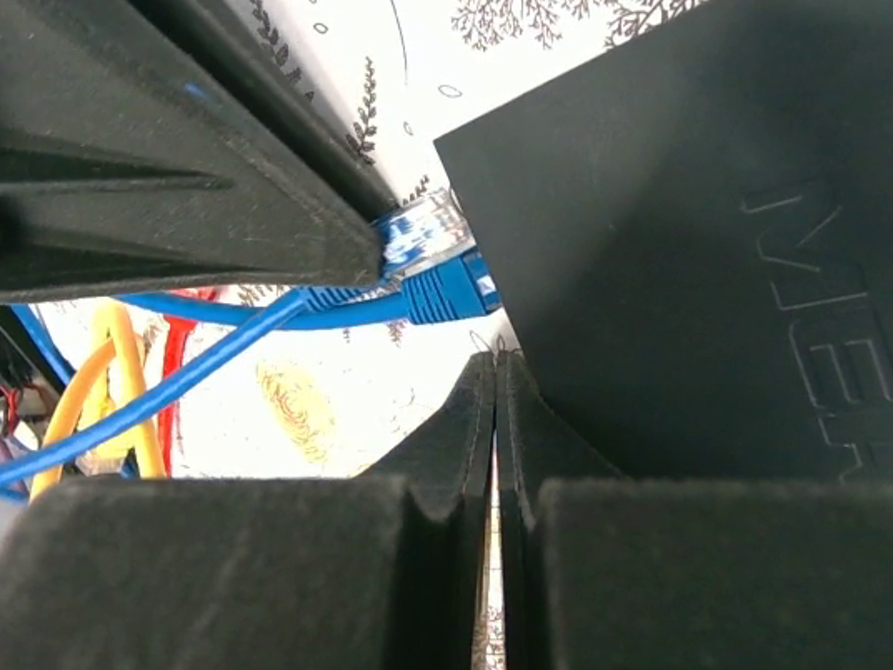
**Question:** Quick sanity check: is the flat matte black switch located at (x=720, y=177) closer than 10 cm to the end effector tips? (yes/no)
**Answer:** Yes.

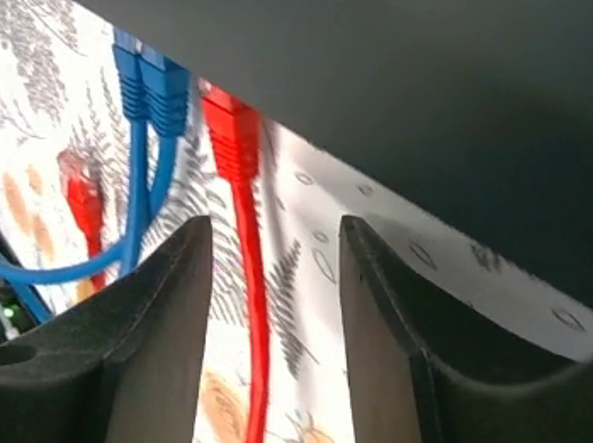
**Question:** Quick sanity check: is the red plug located at (x=230, y=131) closer than 1 cm to the end effector tips? (yes/no)
**Answer:** No.

